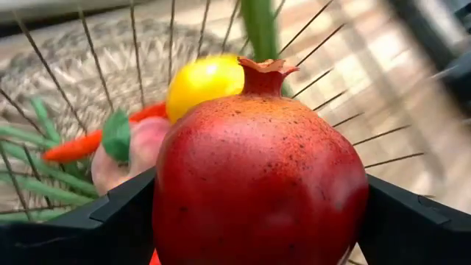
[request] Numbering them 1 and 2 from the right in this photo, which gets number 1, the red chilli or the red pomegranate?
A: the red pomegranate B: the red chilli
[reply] A
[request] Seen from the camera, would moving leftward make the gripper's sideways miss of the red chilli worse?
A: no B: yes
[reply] A
